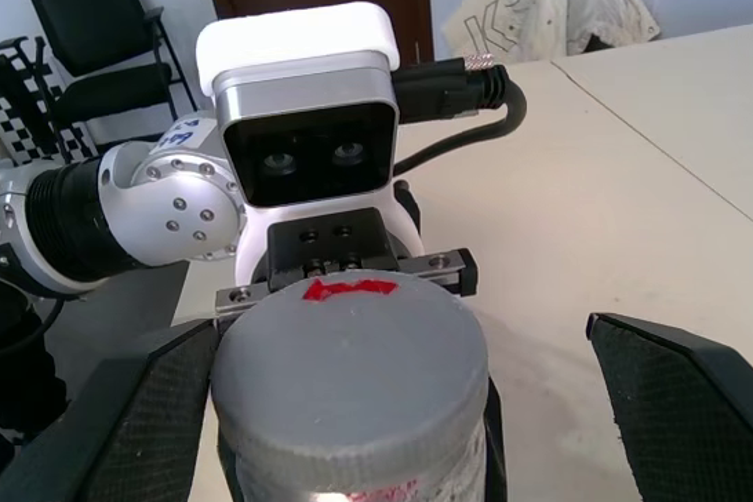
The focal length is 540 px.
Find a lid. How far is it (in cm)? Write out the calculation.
Location: (350, 377)
Endpoints: (212, 391), (487, 371)
Apparent span = sqrt((487 - 212)^2 + (391 - 371)^2) = 276 px
True span ≈ 4.6 cm
Distance from the camera = focal length * true span / apparent span = 540 * 4.6 / 276 = 9.0 cm
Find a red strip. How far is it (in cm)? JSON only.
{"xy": [320, 291], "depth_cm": 10.8}
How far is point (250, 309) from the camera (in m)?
0.107
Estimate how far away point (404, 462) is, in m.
0.080
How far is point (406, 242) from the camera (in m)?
0.176
